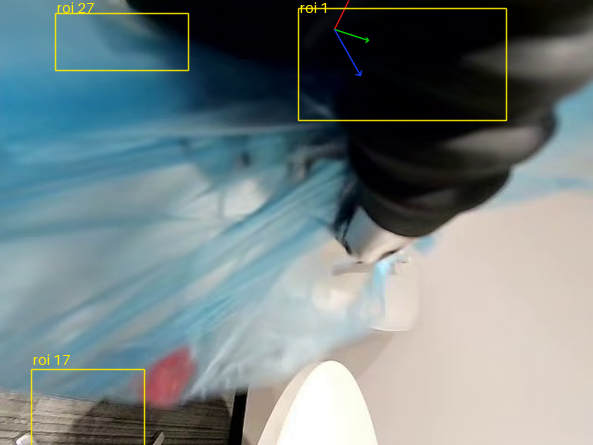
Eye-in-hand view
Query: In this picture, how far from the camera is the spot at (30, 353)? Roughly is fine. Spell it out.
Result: Ten centimetres
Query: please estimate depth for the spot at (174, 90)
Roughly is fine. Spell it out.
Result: Nine centimetres
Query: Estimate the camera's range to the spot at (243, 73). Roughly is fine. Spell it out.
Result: Nine centimetres
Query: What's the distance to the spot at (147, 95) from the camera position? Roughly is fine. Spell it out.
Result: Nine centimetres
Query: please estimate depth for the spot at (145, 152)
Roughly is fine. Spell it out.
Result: Ten centimetres
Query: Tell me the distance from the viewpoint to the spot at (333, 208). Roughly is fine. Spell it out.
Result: Ten centimetres
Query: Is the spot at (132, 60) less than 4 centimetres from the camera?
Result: Nope
